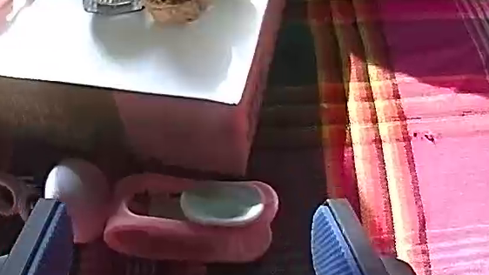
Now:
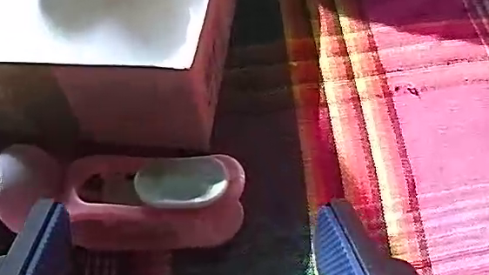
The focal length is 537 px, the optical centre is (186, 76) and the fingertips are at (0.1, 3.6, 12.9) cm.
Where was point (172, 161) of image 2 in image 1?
[213, 184]
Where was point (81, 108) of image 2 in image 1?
[131, 130]
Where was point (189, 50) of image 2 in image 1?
[232, 86]
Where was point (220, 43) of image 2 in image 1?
[260, 82]
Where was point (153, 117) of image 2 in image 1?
[196, 143]
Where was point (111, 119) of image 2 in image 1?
[158, 142]
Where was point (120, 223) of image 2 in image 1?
[161, 234]
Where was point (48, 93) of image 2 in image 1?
[99, 114]
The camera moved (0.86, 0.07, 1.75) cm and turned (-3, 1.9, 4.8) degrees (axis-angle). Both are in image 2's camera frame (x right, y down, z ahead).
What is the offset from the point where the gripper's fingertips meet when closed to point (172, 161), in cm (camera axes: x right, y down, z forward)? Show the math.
In image 1: (213, 184)
Lens distortion: small
Corrected for the turn = (213, 184) rotated by (3, -1.9, -4.8) degrees = (203, 153)
Shift in x = 203 - 172 = 31 px
Pixels from centre = 203 - 186 = 17 px
Depth = (focal length * move right - pixels from centre * move ahead) / shift = (537 * 0.86 - 17 * 1.75) / 31 = (461.82 - 29.75) / 31 = 432.07 / 31 = 13.9 cm
Right of the camera = (x - centre x) * depth / focal length = (172 - 186) * 13.9 / 537 = -0.4 cm
Down from the camera = (y - centre y) * depth / focal length = (161 - 76) * 13.9 / 537 = 2.2 cm
Offset = (right, down, depth) - fingertips = (-0.4, 2.2, 13.9) - (0.1, 3.6, 12.9) = (-0.5, -1.4, 1.0) cm
Between the fingers? maybe
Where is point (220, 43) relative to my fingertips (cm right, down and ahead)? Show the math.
In image 1: (260, 82)
Lens distortion: small
Corrected for the turn = (260, 82) rotated by (3, -1.9, -4.8) degrees = (241, 48)
Shift in x = 241 - 220 = 21 px
Pixels from centre = 241 - 186 = 55 px
Depth = (focal length * move right - pixels from centre * move ahead) / shift = (537 * 0.86 - 55 * 1.75) / 21 = (461.82 - 96.25) / 21 = 365.57 / 21 = 17.4 cm
Right of the camera = (x - centre x) * depth / focal length = (220 - 186) * 17.4 / 537 = 1.1 cm
Down from the camera = (y - centre y) * depth / focal length = (43 - 76) * 17.4 / 537 = -1.1 cm
Offset = (right, down, depth) - fingertips = (1.1, -1.1, 17.4) - (0.1, 3.6, 12.9) = (1.0, -4.7, 4.5) cm
Between the fingers? no
